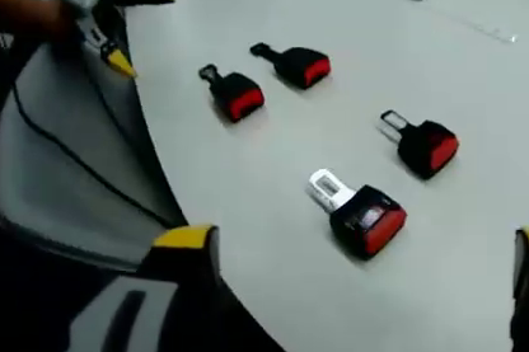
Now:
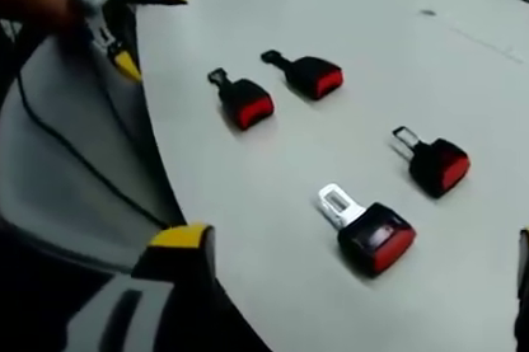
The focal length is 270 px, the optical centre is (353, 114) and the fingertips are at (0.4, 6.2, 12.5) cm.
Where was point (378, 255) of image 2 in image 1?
[370, 237]
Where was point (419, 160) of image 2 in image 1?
[407, 142]
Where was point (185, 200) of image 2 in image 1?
[182, 194]
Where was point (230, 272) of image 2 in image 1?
[229, 256]
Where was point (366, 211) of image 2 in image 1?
[357, 194]
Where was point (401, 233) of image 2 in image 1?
[391, 214]
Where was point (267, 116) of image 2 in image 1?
[258, 107]
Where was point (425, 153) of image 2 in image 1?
[413, 135]
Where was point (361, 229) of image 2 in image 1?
[352, 212]
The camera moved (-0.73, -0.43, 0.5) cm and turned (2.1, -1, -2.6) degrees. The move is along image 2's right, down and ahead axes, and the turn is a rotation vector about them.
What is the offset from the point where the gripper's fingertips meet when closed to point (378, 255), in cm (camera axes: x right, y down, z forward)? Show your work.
Same point in image 1: (370, 237)
Lens distortion: too large to triangulate
Depth by eye: about 17.9 cm
Right of the camera: about 1.9 cm
Down from the camera: about 10.4 cm
From the fingertips = (right, down, depth) - fingertips = (1.9, 10.4, 17.9) - (0.4, 6.2, 12.5) = (1.5, 4.2, 5.4) cm
Is that point where the fingertips would close? no
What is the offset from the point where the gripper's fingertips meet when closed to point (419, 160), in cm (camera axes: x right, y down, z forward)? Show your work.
Same point in image 1: (407, 142)
Lens distortion: small
With the camera's turn undone = (407, 142) rotated by (-2.1, 1, 2.6) degrees = (411, 155)
Disparity in x = 411 - 419 = -8 px, too small to triangulate
Depth by eye: about 25.3 cm
Right of the camera: about 6.4 cm
Down from the camera: about 4.5 cm
From the fingertips = (right, down, depth) - fingertips = (6.4, 4.5, 25.3) - (0.4, 6.2, 12.5) = (6.0, -1.7, 12.8) cm
Is that point where the fingertips would close? no
